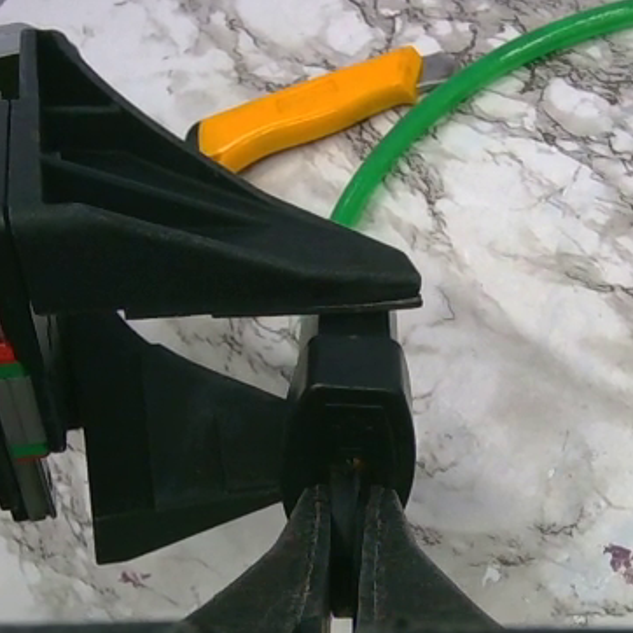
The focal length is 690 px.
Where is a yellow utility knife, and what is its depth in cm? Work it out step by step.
Location: (308, 111)
Endpoints: (312, 79), (332, 131)
Size in pixels = sqrt((332 - 312)^2 + (131 - 79)^2) = 56 px
Actual size ≈ 2.8 cm
Depth = focal length * actual size / size in pixels = 690 * 2.8 / 56 = 34.5 cm
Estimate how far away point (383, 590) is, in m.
0.09
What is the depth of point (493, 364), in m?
0.28
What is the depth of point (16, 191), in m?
0.12
